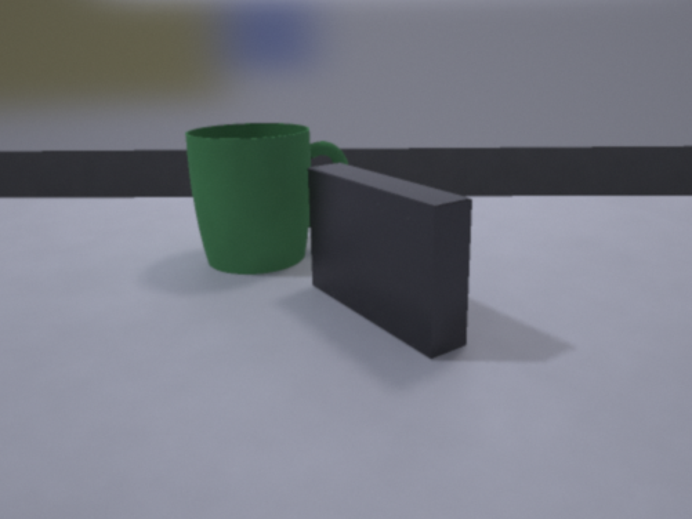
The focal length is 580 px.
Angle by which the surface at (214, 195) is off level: 88°
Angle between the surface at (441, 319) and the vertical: 0°
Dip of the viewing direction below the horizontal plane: 20°
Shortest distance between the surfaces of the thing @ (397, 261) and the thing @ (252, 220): 0.03 m
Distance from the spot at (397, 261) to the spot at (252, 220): 0.12 m
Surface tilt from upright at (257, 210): 3°
